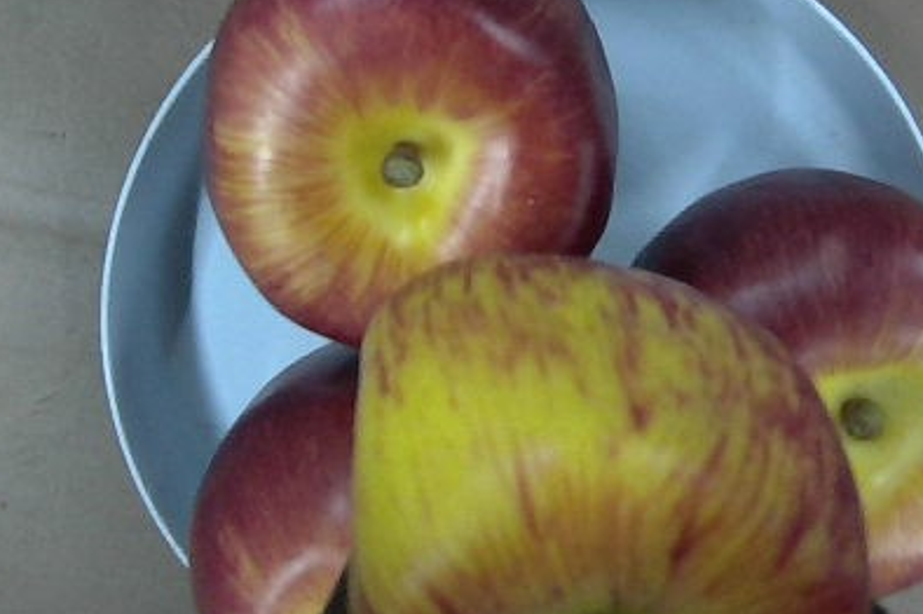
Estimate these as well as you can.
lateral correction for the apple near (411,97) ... 26mm left
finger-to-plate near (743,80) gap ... 118mm
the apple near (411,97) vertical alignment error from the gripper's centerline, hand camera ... 68mm up
